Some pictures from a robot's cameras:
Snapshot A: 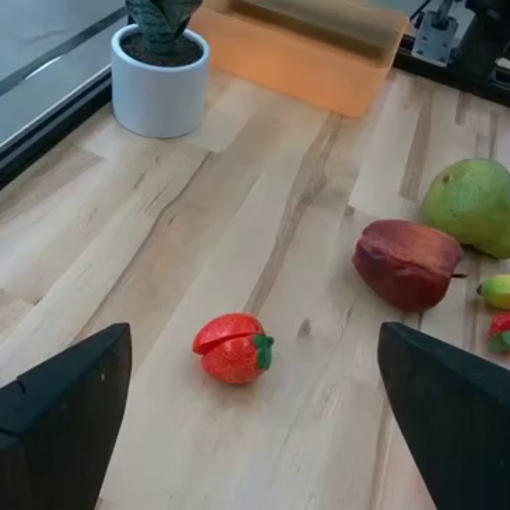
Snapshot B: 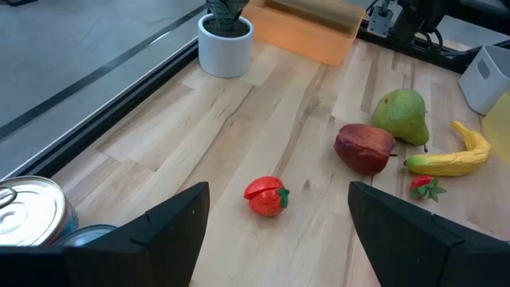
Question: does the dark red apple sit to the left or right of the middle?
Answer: Right.

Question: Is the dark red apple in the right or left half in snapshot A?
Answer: Right.

